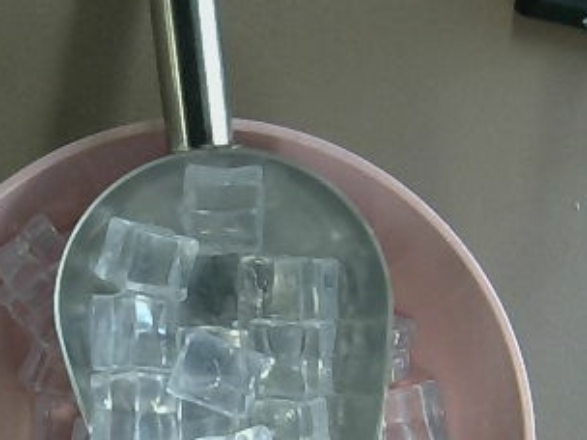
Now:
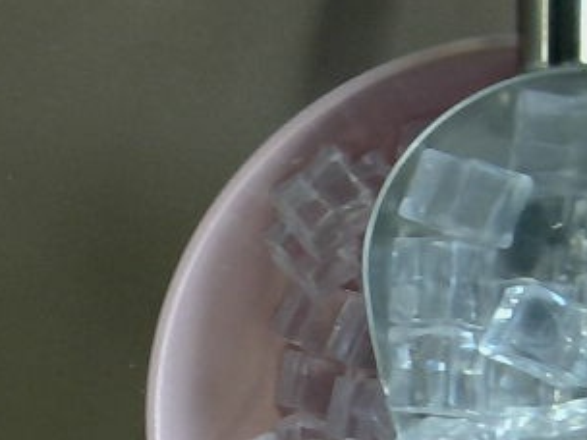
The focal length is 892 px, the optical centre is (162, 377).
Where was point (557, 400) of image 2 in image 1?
[234, 429]
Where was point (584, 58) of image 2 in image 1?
[217, 141]
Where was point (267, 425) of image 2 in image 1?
out of view
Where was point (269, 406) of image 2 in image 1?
out of view
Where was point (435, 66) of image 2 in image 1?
[108, 147]
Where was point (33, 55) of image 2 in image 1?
out of view
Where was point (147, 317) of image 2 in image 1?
out of view
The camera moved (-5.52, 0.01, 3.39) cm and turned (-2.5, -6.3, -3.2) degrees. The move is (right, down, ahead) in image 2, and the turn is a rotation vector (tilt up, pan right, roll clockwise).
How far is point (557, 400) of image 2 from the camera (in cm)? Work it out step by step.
Same point in image 1: (234, 429)
Lens distortion: small
Corrected for the turn = (234, 429) rotated by (2.5, 6.3, 3.2) degrees = (332, 397)
Disparity in x = 332 - 557 = -225 px
Pixels from centre = 332 - 162 = 170 px
Depth = (focal length * move right - pixels from centre * move ahead) / disparity = (892 * (-5.52) - 170 * 3.39) / (-225) = (-4923.84 - 576.3) / (-225) = -5500.14 / (-225) = 24.4 cm
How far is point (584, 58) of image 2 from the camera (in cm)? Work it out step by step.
Same point in image 1: (217, 141)
Lens distortion: small
Corrected for the turn = (217, 141) rotated by (2.5, 6.3, 3.2) degrees = (332, 102)
Disparity in x = 332 - 584 = -252 px
Pixels from centre = 332 - 162 = 170 px
Depth = (focal length * move right - pixels from centre * move ahead) / disparity = (892 * (-5.52) - 170 * 3.39) / (-252) = (-4923.84 - 576.3) / (-252) = -5500.14 / (-252) = 21.8 cm
